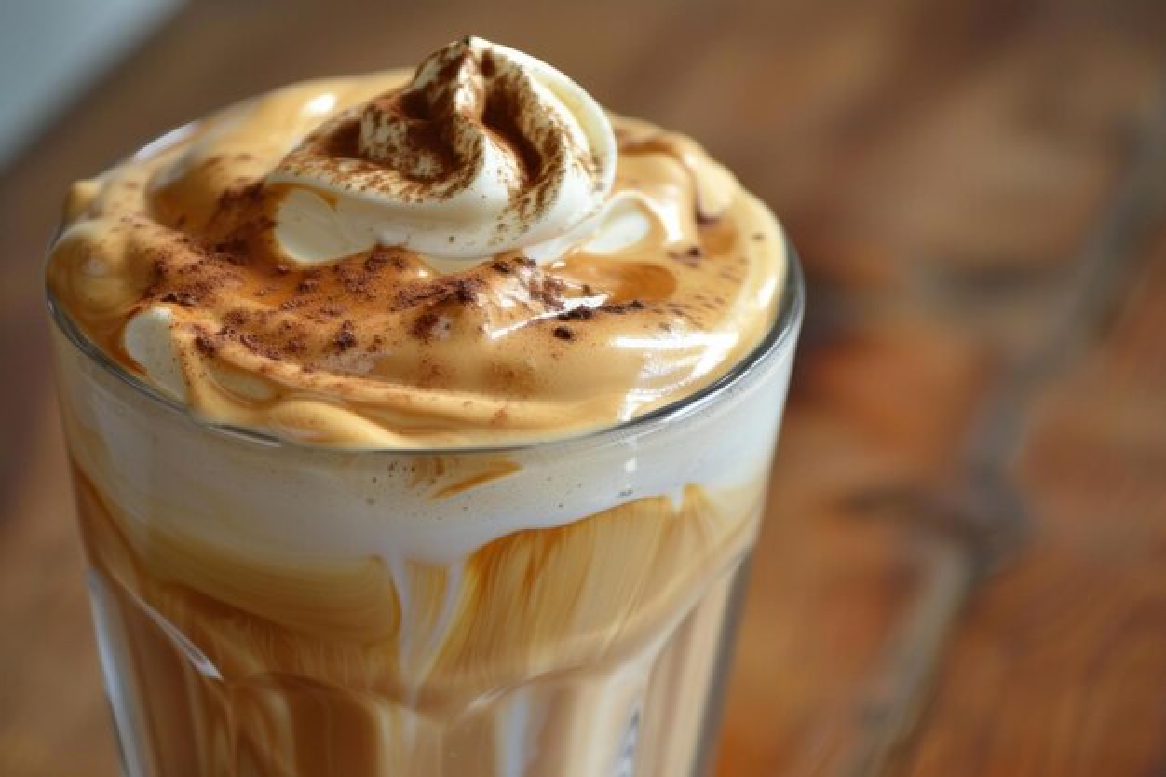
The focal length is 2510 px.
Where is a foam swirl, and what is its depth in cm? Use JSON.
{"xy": [451, 164], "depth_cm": 29.7}
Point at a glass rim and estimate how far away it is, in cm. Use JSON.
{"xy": [576, 438], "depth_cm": 27.0}
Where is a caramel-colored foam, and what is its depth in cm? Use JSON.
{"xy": [406, 308], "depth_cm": 28.0}
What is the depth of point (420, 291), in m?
0.284
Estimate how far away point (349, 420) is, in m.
0.268
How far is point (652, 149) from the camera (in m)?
0.323
